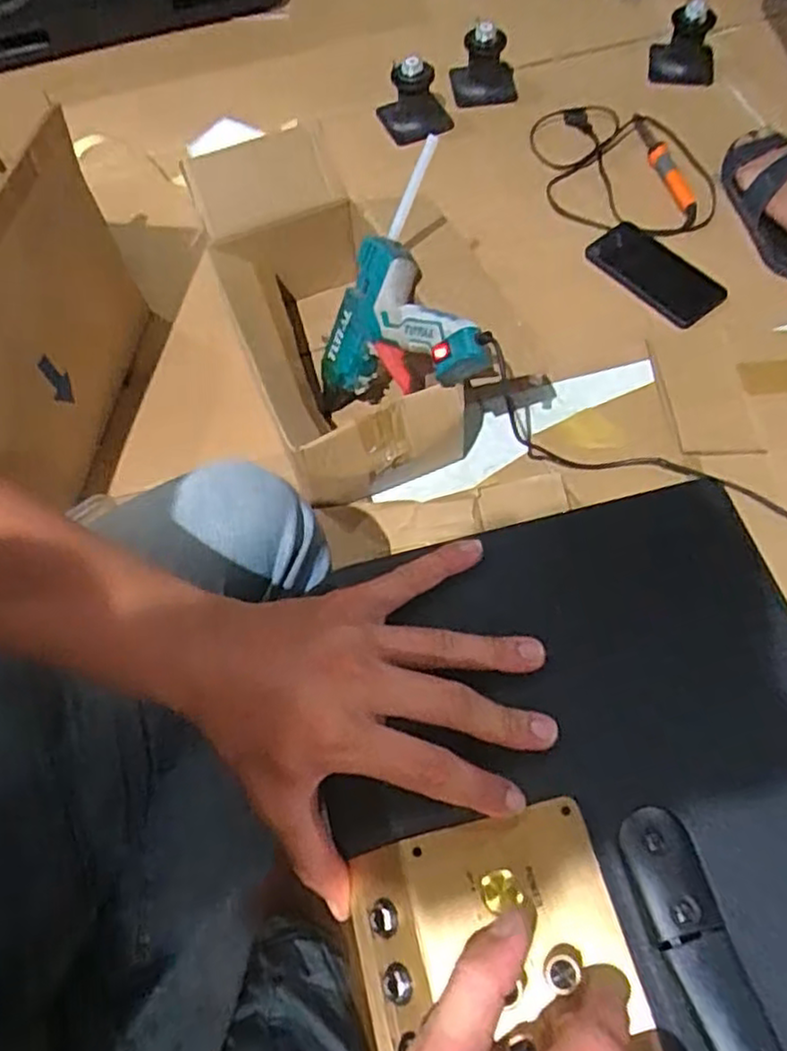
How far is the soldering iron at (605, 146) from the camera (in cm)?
97.6
